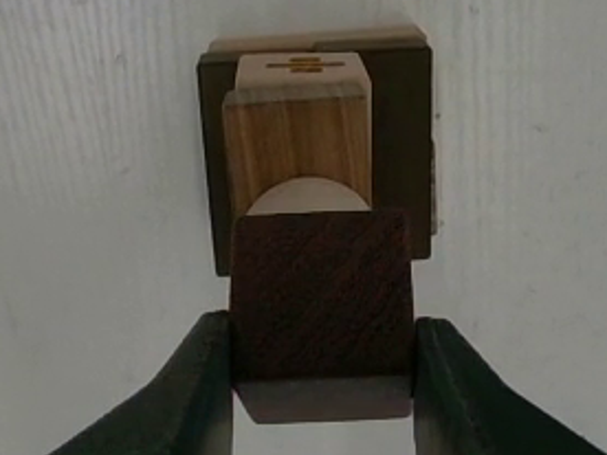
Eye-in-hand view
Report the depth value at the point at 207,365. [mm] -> 118
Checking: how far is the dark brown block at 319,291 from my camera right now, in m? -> 0.142
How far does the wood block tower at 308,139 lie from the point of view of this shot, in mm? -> 178
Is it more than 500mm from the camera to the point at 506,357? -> nope
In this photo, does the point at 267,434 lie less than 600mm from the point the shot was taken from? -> yep
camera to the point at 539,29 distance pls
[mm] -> 243
